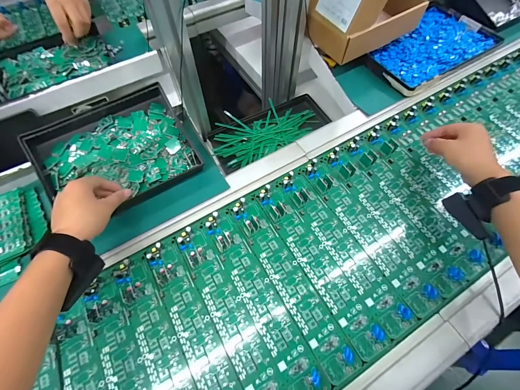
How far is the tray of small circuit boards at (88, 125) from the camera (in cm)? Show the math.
Edges: (36, 176), (185, 119)
Actual size ~ 25.4 cm
Size in pixels = sqrt((185 - 36)**2 + (176 - 119)**2) = 160 px
Focal length ~ 260 px
Distance = focal length * actual size / size in pixels = 260 * 25.4 / 160 = 41.3 cm
